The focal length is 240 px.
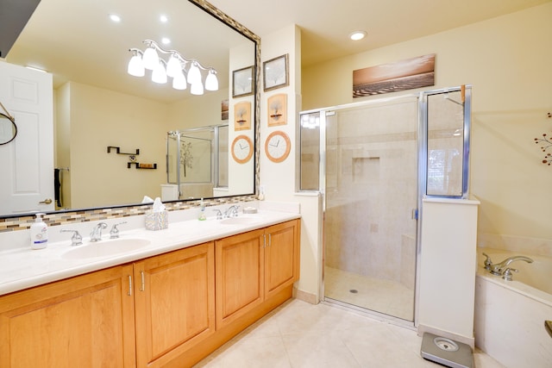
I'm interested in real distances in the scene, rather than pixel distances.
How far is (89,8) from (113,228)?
4.66 ft

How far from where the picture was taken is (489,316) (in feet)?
5.69

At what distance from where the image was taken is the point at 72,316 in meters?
1.00

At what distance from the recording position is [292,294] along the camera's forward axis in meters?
2.54

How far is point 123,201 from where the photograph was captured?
1698mm

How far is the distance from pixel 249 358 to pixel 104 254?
1.17 m

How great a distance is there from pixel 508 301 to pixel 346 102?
247 centimetres

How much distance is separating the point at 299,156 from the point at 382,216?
1.23 metres

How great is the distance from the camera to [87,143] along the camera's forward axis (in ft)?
5.20

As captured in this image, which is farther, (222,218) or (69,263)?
(222,218)

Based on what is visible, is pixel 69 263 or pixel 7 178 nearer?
pixel 69 263

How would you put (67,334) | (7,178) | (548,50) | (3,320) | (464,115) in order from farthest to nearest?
(548,50) > (464,115) > (7,178) > (67,334) > (3,320)

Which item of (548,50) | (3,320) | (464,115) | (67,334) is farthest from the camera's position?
(548,50)

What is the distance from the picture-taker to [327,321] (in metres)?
2.12

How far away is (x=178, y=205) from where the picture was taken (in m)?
1.99

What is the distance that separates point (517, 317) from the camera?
1.57m

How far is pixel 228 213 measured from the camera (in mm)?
2291

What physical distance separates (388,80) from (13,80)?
3203 mm

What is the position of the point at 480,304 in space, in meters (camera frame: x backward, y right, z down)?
(-1.79, 1.52, 0.90)

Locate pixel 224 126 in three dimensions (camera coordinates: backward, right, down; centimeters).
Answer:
(-251, -53, -60)

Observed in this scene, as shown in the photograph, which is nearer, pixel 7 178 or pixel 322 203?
pixel 7 178

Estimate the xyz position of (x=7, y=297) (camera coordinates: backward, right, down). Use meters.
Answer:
(-0.85, -0.94, 0.40)

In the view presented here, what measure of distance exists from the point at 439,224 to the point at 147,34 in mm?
2659
